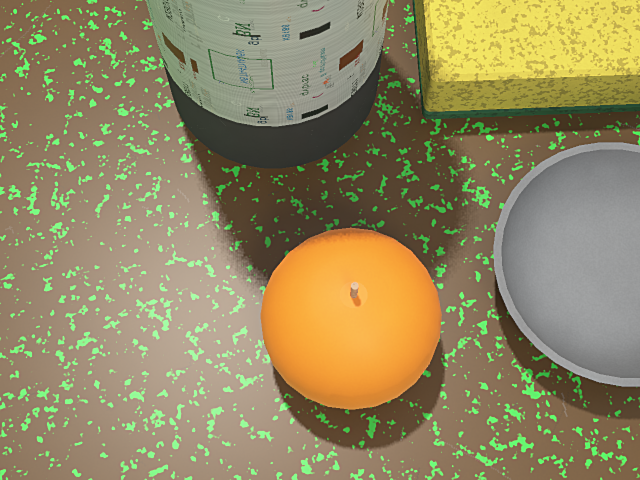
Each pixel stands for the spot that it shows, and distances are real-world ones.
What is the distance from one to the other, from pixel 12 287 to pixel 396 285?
15.8cm

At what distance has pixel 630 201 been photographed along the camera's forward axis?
16.55 inches

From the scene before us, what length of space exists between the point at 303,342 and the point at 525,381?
0.326ft

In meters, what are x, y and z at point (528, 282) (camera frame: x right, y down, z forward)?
(0.081, 0.016, 0.409)

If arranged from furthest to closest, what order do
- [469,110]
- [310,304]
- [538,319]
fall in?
1. [469,110]
2. [538,319]
3. [310,304]

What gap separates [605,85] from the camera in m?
0.42

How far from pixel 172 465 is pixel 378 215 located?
126 mm

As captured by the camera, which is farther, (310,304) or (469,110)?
(469,110)

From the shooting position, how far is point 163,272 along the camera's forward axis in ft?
1.37

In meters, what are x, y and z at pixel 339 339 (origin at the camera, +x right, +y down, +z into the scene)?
(0.006, 0.033, 0.350)

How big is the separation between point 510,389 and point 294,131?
128 millimetres

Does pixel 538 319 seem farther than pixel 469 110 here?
No

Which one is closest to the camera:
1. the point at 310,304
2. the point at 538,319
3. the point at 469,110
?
the point at 310,304

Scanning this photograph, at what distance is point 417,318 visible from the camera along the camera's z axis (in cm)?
35.7

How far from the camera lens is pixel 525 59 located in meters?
0.41

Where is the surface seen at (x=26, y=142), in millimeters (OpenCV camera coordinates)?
(-121, -40, 435)

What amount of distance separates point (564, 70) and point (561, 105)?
1.06 inches

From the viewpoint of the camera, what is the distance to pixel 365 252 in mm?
361

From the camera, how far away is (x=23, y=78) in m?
0.45

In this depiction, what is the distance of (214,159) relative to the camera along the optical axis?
43.3cm

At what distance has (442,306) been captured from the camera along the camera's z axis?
16.27 inches

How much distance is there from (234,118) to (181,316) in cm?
8.0
